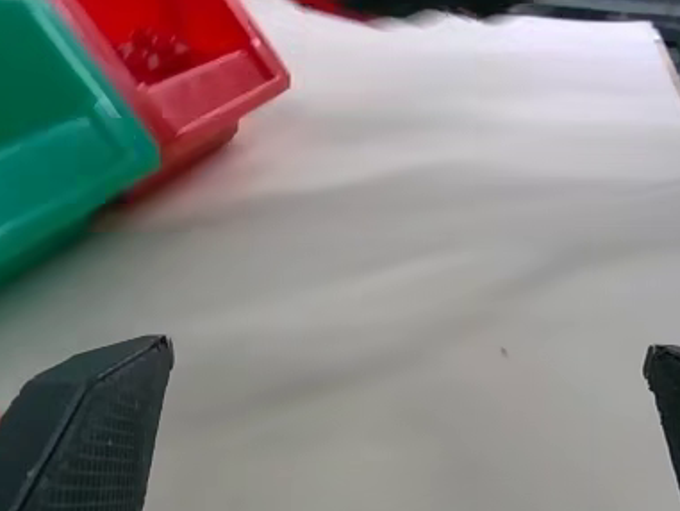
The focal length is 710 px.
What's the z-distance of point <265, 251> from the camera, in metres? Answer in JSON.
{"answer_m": 0.258}
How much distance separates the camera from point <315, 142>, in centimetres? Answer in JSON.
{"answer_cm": 36.9}
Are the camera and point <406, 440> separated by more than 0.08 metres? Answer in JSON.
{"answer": true}
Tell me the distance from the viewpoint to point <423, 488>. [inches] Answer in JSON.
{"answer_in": 6.0}
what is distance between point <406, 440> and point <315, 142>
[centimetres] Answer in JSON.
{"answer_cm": 22.9}
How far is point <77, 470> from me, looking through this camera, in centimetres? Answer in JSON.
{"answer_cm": 6.8}
